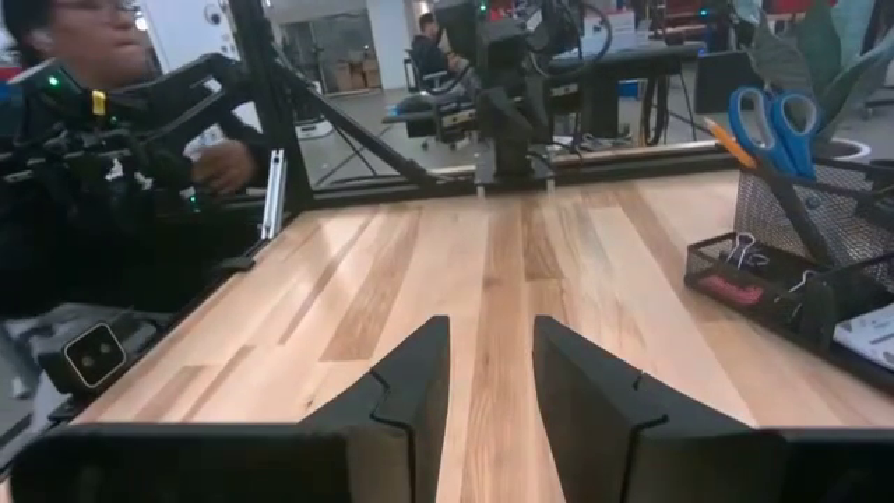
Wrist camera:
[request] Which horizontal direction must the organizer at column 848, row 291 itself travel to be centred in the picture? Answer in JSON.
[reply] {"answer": "left"}
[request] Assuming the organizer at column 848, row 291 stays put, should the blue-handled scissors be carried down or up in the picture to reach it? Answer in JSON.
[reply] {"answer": "down"}
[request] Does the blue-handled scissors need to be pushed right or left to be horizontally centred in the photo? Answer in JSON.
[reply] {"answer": "left"}
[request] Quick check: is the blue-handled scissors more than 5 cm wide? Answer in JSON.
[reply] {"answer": true}
